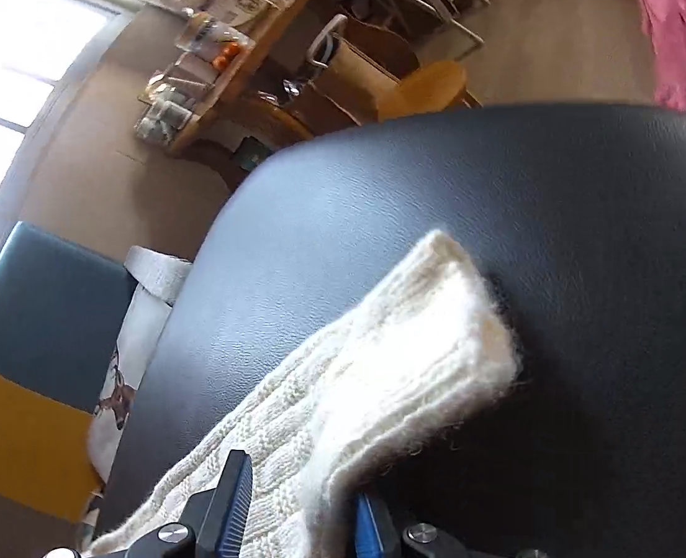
Q: Is the camera more than 14 centimeters away from the point at 462,554? True or false?
A: false
Q: Who is nearer to the camera, the point at 486,193 or the point at 379,103? Answer in a sentence.
A: The point at 486,193 is closest.
Q: Say how far the point at 486,193 is from the point at 379,103. Roughly is fine. Answer in a sentence.
A: That's roughly 84 centimeters.
Q: Camera-to-point at 391,135 range? Roughly is fine. Tell me briefly.
A: Roughly 21 centimeters from the viewpoint.
